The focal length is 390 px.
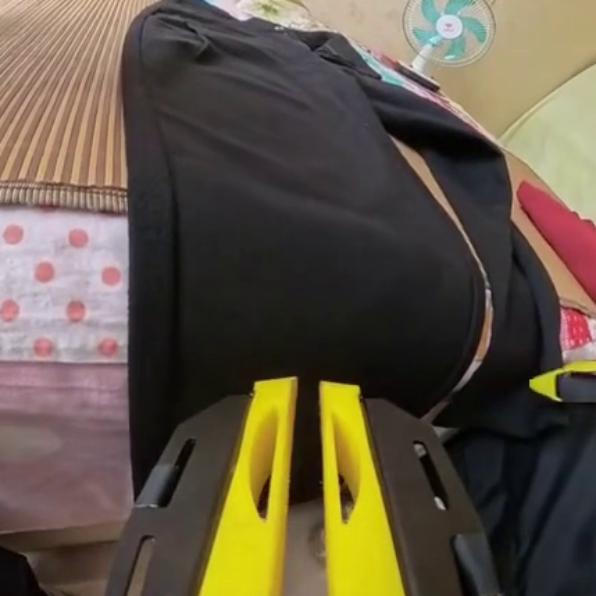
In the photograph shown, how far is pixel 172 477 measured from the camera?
8.3cm

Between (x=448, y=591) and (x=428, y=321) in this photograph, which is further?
(x=428, y=321)

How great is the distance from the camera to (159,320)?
6.84 inches

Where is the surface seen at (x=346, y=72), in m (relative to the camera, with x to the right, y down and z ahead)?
(0.075, -0.378, 0.609)

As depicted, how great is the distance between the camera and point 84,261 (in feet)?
0.576

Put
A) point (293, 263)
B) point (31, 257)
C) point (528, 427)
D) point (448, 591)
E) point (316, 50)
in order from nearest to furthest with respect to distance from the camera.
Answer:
point (448, 591), point (31, 257), point (293, 263), point (528, 427), point (316, 50)

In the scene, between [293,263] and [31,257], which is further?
[293,263]

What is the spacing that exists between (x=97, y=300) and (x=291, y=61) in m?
0.578

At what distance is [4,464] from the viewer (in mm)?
207

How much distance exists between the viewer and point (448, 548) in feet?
0.207

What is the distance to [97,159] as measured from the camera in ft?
0.675

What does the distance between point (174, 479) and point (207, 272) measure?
0.123 metres

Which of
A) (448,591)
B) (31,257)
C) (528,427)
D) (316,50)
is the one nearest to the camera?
(448,591)

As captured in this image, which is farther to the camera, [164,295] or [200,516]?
[164,295]

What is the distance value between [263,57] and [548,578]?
74.3 centimetres

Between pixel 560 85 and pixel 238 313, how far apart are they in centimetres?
256.0

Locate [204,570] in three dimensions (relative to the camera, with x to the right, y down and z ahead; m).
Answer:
(-0.018, 0.050, 0.060)

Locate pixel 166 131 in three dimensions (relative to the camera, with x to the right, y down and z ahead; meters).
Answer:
(-0.086, -0.113, 0.247)

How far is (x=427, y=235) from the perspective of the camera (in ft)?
0.941

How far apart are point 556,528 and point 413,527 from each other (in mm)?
354

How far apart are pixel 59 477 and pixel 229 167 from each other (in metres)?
0.251

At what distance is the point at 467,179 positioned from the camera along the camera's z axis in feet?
1.667

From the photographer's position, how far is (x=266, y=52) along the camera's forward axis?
56.8 centimetres
